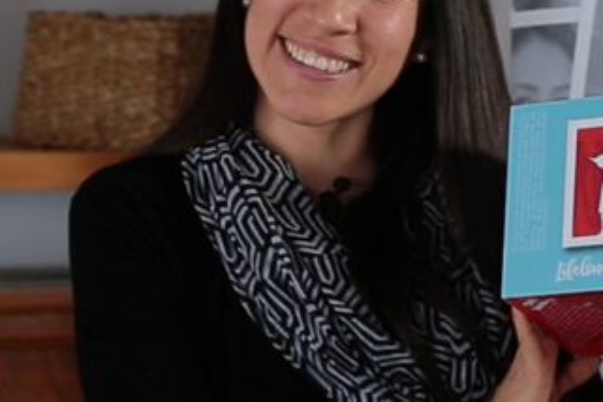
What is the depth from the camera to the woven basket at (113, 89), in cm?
197.6
